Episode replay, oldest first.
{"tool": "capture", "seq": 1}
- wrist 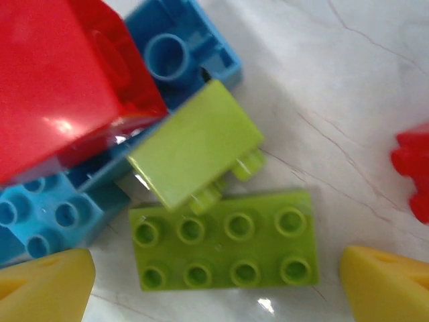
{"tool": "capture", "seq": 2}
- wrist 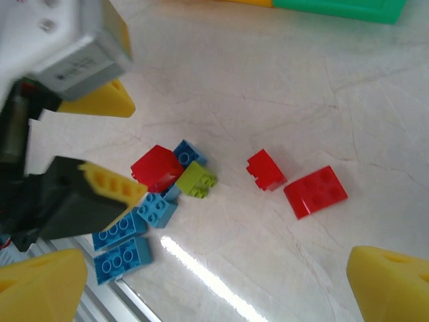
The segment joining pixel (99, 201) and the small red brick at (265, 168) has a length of 147 millimeters.
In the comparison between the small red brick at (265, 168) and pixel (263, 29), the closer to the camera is the small red brick at (265, 168).
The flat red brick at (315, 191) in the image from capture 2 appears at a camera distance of 230 millimeters.
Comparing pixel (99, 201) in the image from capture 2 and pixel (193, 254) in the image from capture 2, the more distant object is pixel (193, 254) in the image from capture 2.
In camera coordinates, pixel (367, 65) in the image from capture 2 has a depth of 255 millimeters.
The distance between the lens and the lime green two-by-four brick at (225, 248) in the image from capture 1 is 89 millimeters.
